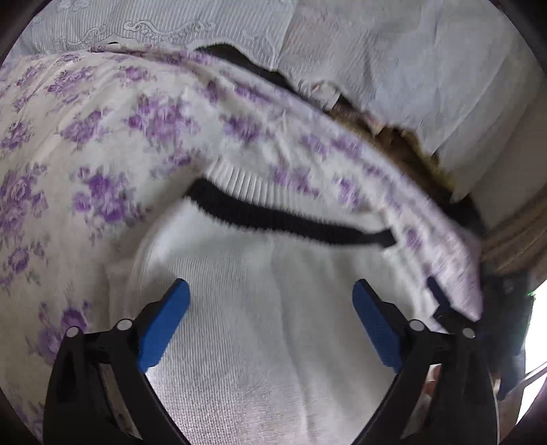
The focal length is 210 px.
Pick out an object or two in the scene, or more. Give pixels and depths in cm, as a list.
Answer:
- small white knit sweater (274,308): 13.8 cm
- purple-flowered bedspread (103,137): 12.2 cm

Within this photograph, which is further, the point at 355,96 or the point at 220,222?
the point at 355,96

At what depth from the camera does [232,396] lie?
0.297 feet

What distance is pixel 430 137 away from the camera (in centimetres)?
37.6

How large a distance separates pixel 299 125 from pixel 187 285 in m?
0.241

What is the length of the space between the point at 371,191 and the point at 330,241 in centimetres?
13.7

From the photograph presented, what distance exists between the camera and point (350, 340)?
0.488ft

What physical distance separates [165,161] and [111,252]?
3.50 inches

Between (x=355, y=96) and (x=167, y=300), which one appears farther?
(x=355, y=96)

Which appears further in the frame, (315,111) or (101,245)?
(315,111)

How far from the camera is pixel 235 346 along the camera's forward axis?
0.361 feet

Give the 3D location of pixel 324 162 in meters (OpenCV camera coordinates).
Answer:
(0.067, -0.078, 0.251)

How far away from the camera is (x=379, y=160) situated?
0.298 metres

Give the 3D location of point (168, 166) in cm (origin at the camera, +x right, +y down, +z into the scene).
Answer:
(-8.6, -4.9, 15.7)

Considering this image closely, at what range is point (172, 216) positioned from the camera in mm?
129

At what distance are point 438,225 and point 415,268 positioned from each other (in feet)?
0.455

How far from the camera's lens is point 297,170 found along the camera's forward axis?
229 mm

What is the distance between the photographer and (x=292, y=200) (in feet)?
0.696
